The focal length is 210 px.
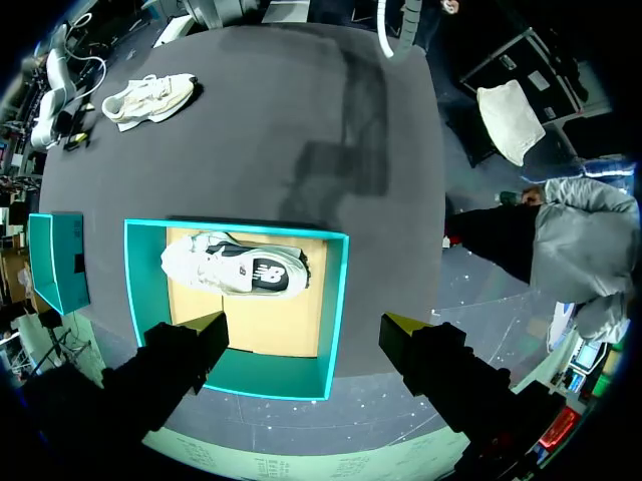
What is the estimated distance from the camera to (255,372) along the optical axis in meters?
0.354

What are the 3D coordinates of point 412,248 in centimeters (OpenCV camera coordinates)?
(22.2, 1.9, 44.0)

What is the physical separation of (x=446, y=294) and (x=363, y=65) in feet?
4.623

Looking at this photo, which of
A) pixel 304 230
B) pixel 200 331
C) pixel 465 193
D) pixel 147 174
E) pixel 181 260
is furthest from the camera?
pixel 465 193

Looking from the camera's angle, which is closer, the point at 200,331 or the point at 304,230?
the point at 200,331

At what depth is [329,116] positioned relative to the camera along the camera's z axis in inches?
16.00

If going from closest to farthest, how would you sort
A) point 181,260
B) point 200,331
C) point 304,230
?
1. point 200,331
2. point 304,230
3. point 181,260

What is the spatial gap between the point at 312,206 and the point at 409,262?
0.813ft

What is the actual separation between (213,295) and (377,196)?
407mm

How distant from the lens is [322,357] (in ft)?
1.189

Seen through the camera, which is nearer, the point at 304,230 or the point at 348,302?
the point at 304,230

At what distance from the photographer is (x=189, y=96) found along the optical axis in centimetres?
35.6

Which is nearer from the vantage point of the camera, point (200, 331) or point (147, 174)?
point (200, 331)

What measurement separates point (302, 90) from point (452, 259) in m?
1.346

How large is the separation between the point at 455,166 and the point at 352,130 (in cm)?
121.2

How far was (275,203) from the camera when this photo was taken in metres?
0.411

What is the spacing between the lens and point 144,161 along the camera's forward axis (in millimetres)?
377

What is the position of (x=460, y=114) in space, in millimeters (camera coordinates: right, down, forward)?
(1167, -992, 1160)

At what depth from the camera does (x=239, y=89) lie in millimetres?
384

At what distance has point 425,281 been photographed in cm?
45.0

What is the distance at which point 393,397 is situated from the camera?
1.242m

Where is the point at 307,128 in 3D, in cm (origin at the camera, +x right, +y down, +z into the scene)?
(-1.3, -23.4, 40.5)

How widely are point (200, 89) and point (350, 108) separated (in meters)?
0.377
